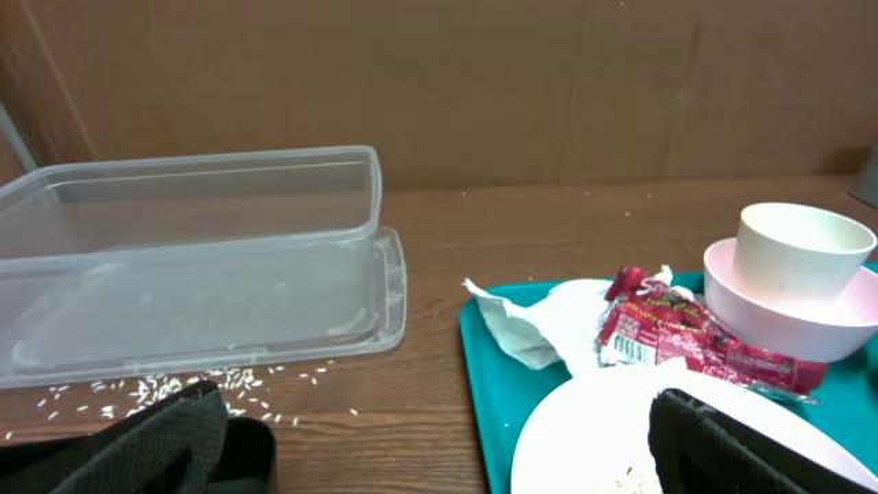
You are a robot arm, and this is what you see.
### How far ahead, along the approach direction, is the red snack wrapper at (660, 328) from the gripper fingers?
Looks like 17.1 centimeters.

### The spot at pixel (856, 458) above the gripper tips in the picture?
No.

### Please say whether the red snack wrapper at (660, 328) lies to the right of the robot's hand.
Yes

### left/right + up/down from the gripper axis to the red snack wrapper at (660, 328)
The gripper should go 14.6 centimeters right and 10.4 centimeters down.

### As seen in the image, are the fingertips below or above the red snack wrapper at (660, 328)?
In the image, the fingertips are below the red snack wrapper at (660, 328).

